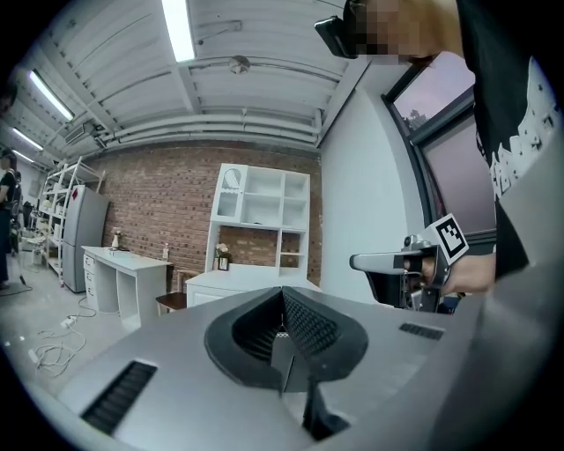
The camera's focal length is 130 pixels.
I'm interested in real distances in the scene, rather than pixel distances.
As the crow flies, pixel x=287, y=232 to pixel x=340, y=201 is 2 ft.
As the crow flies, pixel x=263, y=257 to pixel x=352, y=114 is 6 ft.
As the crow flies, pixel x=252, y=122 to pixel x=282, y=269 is 6 ft.
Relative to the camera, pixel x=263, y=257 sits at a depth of 5 ft.
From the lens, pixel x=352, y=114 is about 4 ft away.
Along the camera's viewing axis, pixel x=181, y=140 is 5 ft out.
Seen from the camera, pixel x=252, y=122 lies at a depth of 5 ft.
